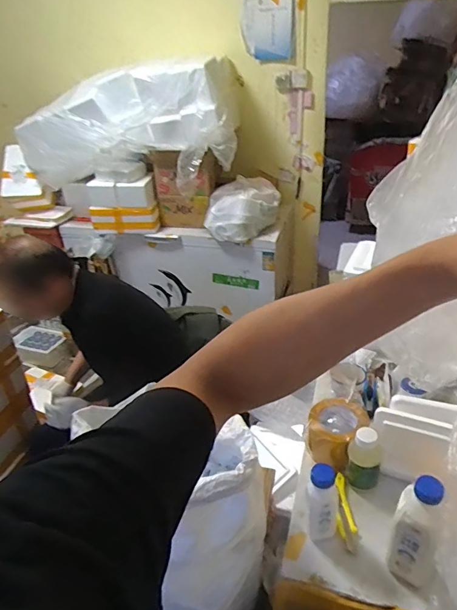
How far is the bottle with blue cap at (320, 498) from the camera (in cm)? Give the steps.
Opposite edges: (320, 463), (323, 540)
True size ≈ 13.2 cm
Size in pixels = √((323 - 320)² + (540 - 463)²) = 77 px
Focal length ≈ 430 px
Distance = focal length × true size / size in pixels = 430 × 13.2 / 77 = 73.7 cm
